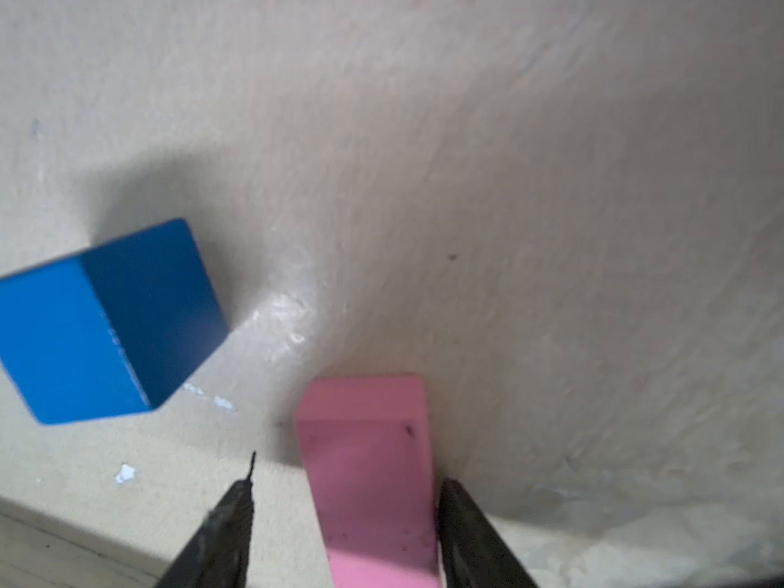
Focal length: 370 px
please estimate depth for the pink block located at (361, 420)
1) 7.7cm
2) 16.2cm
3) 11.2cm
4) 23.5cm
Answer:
1)
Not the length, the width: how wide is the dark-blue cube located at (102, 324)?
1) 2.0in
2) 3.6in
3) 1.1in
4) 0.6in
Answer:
3)
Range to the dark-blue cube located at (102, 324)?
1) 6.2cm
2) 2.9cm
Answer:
1)
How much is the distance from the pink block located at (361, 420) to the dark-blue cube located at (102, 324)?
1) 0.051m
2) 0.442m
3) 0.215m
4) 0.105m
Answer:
1)
